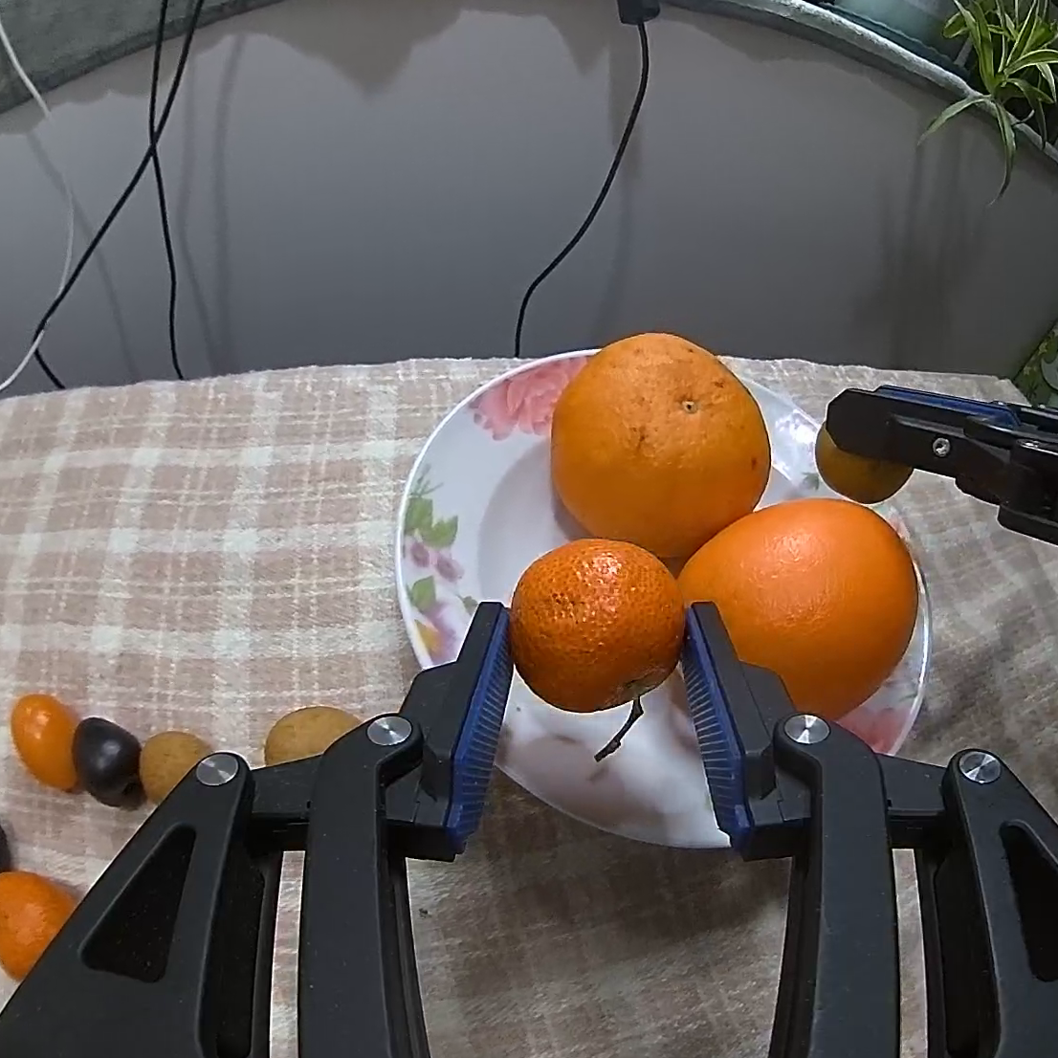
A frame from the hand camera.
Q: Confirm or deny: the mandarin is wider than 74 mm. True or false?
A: false
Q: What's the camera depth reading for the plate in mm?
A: 173
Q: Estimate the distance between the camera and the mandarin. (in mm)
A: 103
